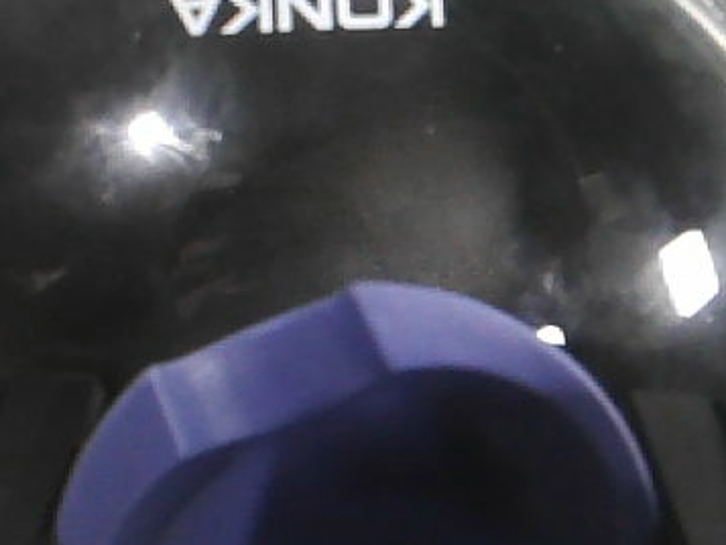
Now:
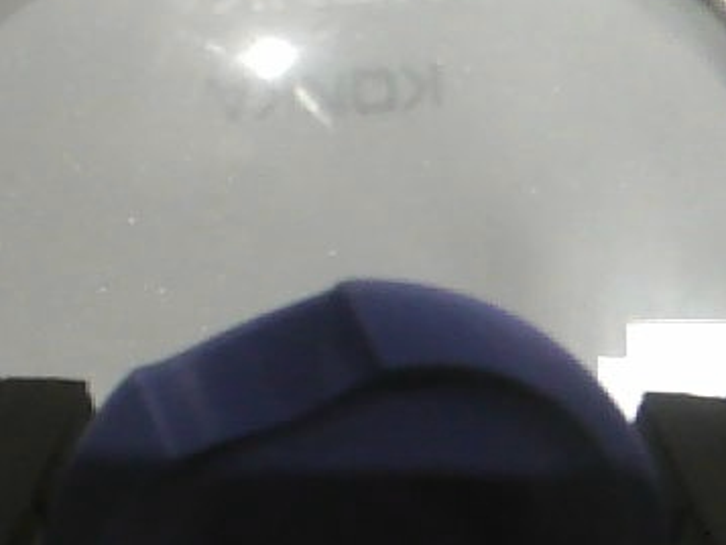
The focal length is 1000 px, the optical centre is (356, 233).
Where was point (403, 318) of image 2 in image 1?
moved
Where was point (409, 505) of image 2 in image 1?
moved
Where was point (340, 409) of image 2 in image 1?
moved
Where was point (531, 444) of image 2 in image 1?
moved
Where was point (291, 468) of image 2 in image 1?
moved
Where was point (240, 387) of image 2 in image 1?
moved
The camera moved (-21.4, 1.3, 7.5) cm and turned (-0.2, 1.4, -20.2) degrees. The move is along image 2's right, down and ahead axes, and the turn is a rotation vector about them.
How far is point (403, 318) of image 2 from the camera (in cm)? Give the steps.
Match in image 1: it moved, so can't triangulate
Depth ≈ 8.8 cm
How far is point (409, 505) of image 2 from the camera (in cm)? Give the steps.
Match in image 1: it moved, so can't triangulate
Depth ≈ 8.7 cm
